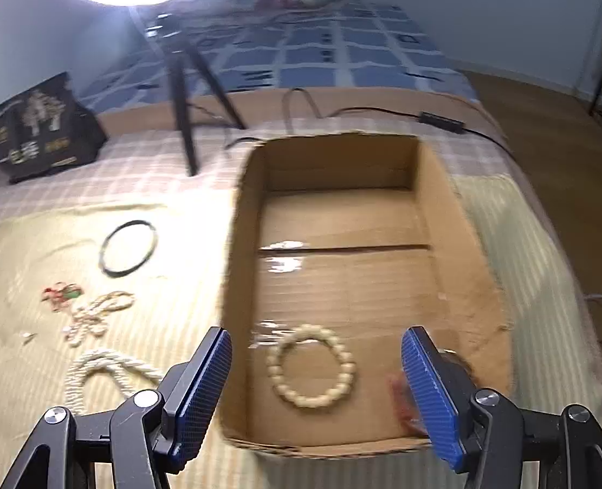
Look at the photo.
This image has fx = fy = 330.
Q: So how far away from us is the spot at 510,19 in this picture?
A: about 43.2 inches
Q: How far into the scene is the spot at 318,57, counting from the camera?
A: about 25.9 inches
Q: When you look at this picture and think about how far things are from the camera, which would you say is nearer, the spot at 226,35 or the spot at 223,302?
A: the spot at 223,302
